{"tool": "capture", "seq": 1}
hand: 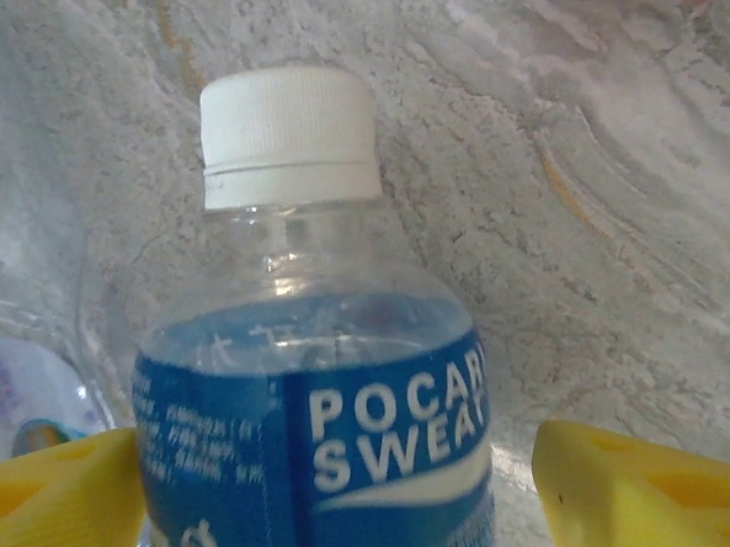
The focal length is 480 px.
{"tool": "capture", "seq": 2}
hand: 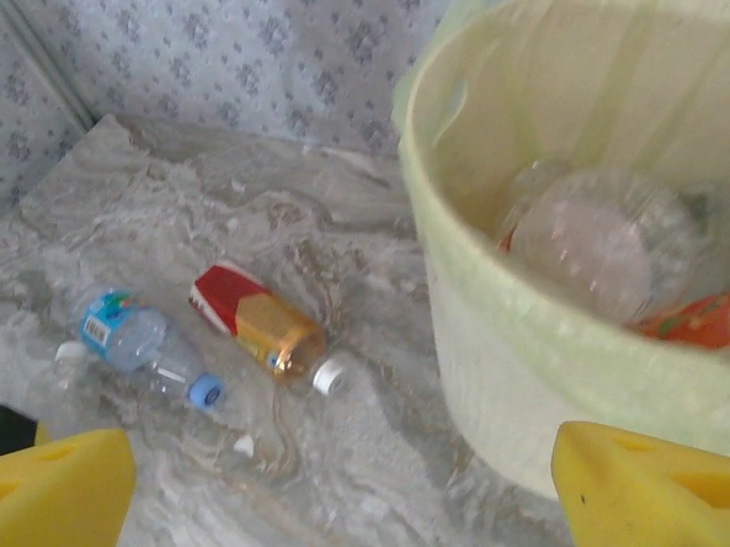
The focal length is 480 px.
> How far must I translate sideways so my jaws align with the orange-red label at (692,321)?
Right by 0.150 metres.
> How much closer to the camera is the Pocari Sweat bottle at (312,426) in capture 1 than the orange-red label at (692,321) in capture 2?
0.139 metres.
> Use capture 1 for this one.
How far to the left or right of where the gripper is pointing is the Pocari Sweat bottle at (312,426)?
Left by 0.005 metres.
